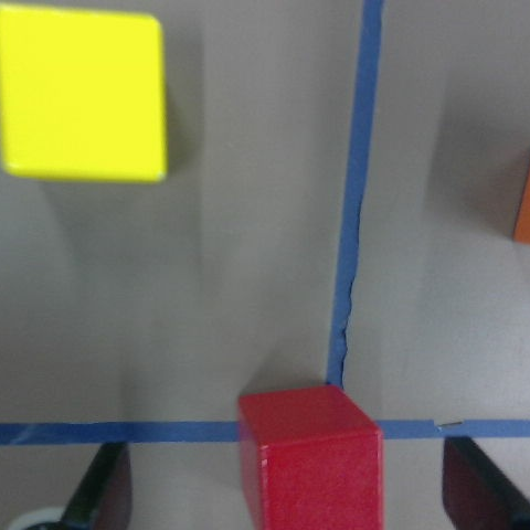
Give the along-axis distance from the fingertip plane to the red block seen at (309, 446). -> About 28 mm.
